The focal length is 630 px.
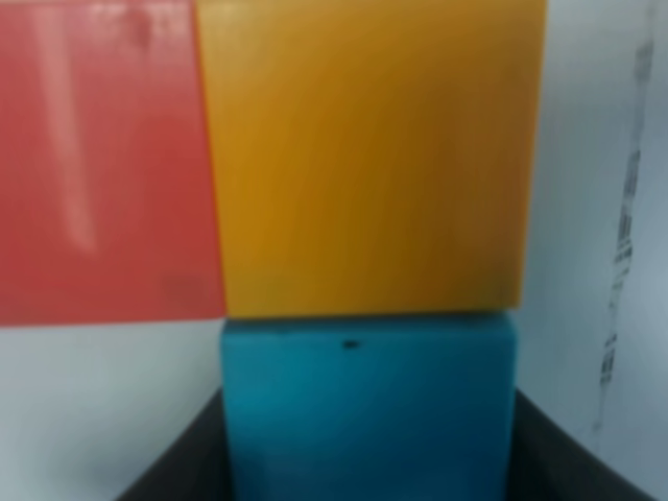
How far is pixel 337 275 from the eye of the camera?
88mm

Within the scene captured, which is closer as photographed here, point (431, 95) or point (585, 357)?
point (431, 95)

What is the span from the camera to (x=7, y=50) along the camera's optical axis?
99 mm

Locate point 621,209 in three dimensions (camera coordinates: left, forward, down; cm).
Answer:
(-5.3, 11.9, -0.8)

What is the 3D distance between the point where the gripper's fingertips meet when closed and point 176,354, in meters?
0.035

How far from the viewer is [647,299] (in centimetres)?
12.5

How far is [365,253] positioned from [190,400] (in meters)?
0.059

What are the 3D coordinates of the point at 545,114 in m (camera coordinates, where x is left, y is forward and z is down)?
(-0.036, 0.112, -0.024)

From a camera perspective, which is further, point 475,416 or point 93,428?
point 93,428

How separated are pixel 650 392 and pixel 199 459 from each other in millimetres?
93

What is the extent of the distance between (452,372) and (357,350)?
0.56 inches

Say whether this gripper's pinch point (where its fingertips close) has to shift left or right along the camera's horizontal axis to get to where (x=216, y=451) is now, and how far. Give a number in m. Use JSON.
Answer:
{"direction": "left", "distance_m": 0.021}

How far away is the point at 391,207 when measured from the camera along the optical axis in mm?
85

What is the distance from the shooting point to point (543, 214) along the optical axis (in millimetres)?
118

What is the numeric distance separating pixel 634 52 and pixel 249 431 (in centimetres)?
8.9

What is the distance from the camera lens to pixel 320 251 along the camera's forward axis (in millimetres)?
87

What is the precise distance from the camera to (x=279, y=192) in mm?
84

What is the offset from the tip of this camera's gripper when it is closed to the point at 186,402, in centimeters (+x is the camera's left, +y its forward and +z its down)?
(3.2, 0.6, 0.0)

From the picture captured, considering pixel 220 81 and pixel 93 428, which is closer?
pixel 220 81

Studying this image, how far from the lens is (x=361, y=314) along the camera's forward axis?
0.303 feet

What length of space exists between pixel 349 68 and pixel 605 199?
0.205ft

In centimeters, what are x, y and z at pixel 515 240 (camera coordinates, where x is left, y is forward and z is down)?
(-2.4, 8.7, -0.1)

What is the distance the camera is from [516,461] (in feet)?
0.336
